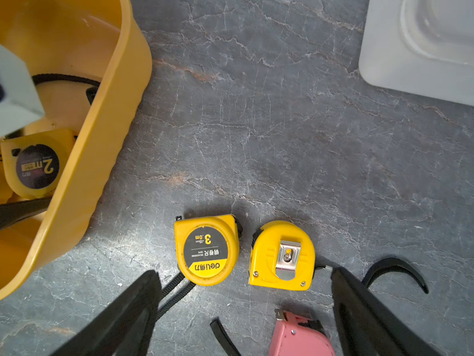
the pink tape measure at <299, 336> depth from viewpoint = 18.3cm
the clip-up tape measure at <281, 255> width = 5.8cm
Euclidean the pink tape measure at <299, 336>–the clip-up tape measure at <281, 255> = 7.3cm
